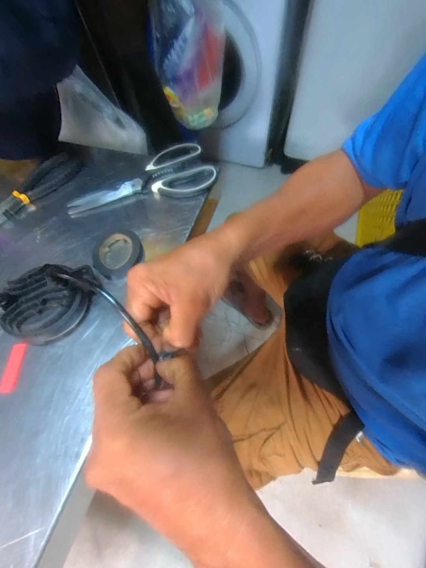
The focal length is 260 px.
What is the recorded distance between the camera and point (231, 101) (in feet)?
3.50

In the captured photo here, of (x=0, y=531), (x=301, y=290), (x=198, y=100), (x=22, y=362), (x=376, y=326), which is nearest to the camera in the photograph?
(x=0, y=531)

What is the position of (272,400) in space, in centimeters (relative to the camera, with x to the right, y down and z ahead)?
(9.1, 17.9, 39.7)

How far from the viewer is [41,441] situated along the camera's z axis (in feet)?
0.70

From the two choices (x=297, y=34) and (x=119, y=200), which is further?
(x=297, y=34)

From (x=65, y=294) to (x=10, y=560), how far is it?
19.5 centimetres

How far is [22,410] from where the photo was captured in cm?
22.7

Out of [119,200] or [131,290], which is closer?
[131,290]

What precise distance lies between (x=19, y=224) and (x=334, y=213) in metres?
0.39

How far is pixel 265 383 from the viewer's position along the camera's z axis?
416mm

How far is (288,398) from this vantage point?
15.38 inches

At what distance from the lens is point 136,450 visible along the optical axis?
0.463 feet

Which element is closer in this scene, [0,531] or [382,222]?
[0,531]

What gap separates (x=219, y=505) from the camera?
0.463 ft

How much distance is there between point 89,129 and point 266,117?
3.594 feet

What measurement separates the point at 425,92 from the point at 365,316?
0.21 metres

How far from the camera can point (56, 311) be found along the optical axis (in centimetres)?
23.7

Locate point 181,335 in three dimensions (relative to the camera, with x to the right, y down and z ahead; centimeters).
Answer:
(-2.4, 4.0, 19.8)

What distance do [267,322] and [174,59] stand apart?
85.7 cm

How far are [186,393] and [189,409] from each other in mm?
11

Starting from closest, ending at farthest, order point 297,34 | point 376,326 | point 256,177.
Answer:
point 376,326
point 297,34
point 256,177

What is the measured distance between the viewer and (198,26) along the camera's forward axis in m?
0.66

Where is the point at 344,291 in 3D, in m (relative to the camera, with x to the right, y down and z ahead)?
(0.170, 0.010, 0.333)
